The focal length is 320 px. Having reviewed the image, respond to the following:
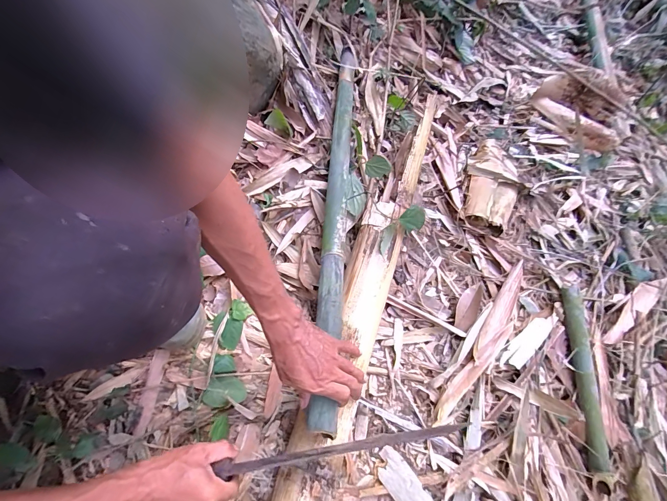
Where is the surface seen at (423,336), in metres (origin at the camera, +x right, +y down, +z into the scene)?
(0.172, 0.164, 0.620)

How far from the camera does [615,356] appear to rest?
0.706 m

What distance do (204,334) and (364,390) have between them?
28.1 cm

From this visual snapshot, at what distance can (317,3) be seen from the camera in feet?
2.848

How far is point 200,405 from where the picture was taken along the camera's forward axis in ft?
1.607

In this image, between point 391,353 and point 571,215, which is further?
point 571,215

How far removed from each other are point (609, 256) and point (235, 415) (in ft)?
3.116

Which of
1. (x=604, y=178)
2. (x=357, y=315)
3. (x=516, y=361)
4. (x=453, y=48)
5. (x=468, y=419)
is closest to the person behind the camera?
(x=357, y=315)

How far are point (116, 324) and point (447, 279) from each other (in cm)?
63.3

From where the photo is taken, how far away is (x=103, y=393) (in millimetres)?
472

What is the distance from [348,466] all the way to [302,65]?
80.4 centimetres

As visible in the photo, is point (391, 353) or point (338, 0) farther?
point (338, 0)

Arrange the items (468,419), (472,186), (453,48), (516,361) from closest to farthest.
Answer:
(468,419), (516,361), (472,186), (453,48)

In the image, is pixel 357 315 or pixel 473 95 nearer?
pixel 357 315

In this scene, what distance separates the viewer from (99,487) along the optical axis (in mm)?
314

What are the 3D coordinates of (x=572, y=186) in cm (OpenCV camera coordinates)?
(69.9, -18.8, 95.1)

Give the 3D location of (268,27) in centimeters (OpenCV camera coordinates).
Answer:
(-13.7, -47.2, 68.8)

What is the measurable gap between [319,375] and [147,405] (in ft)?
0.890

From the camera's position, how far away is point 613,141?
981mm

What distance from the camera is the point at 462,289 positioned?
69.8 centimetres

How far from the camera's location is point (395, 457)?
1.706 feet

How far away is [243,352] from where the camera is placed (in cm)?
53.2

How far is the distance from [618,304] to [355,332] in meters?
0.712
